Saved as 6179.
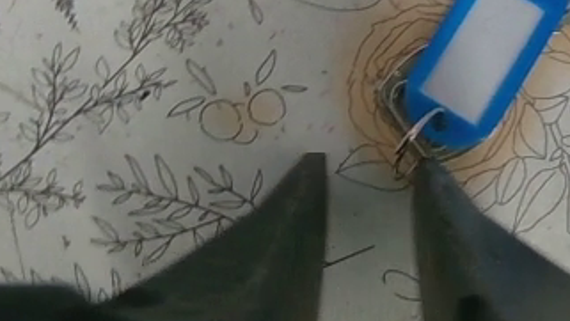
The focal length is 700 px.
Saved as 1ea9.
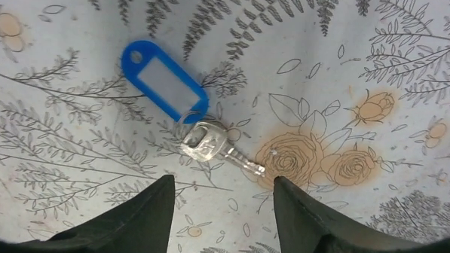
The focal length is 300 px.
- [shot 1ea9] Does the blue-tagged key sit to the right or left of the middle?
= left
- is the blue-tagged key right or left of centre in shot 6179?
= right
